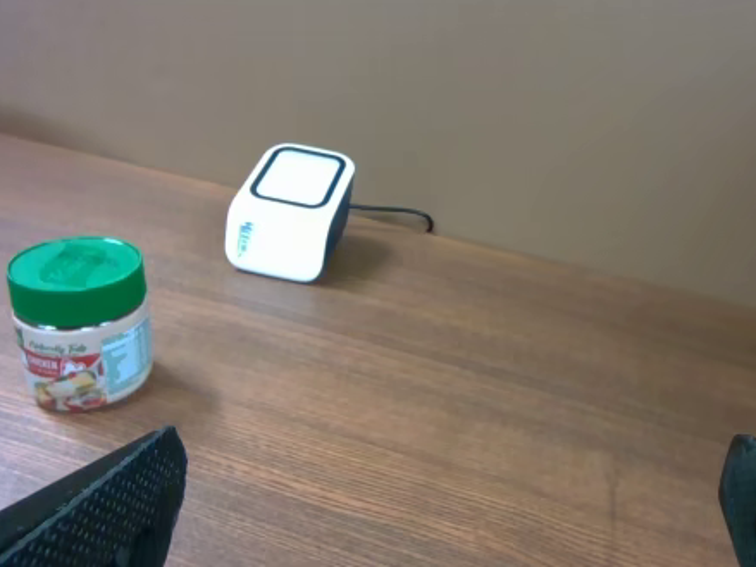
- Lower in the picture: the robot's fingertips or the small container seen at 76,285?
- the robot's fingertips
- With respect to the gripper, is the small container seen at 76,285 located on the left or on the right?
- left
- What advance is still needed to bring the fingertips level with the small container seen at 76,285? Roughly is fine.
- roughly 7 in
